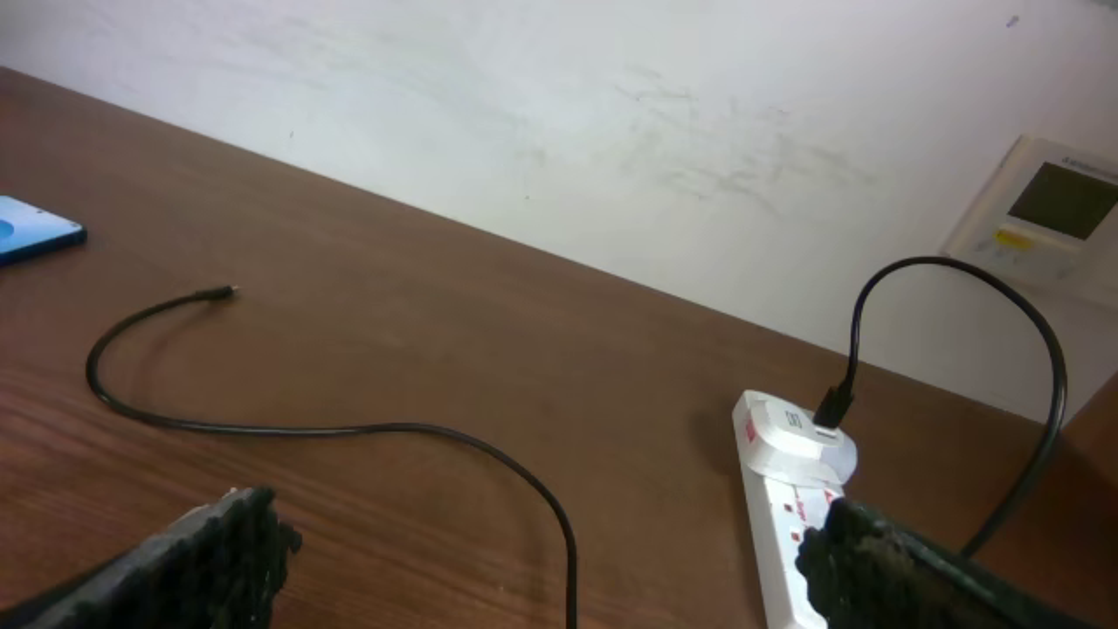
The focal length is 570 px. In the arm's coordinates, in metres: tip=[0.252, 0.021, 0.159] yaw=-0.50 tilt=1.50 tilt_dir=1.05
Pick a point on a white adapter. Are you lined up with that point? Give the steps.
White adapter: pixel (797, 455)
Spot straight below the gripper: below the image
Offset right in the image ≈ 0.191 m
Offset up in the image ≈ 0.200 m
Image right, in the arm's axes = (cos(yaw), sin(yaw)) = (cos(-0.50), sin(-0.50)) = (0.878, -0.479)
Image up, in the arm's axes = (-sin(yaw), cos(yaw)) = (0.479, 0.878)
Move = offset right * image right + offset up * image up = 0.191 * (0.878, -0.479) + 0.200 * (0.479, 0.878) = (0.263, 0.084) m
Target = tip + move = (0.252, 0.021) + (0.263, 0.084) = (0.515, 0.105) m
Distance to move = sqrt(0.263^2 + 0.084^2) = 0.276 m
Lined up (within 0.02 m)? 0.276 >= 0.02, so no
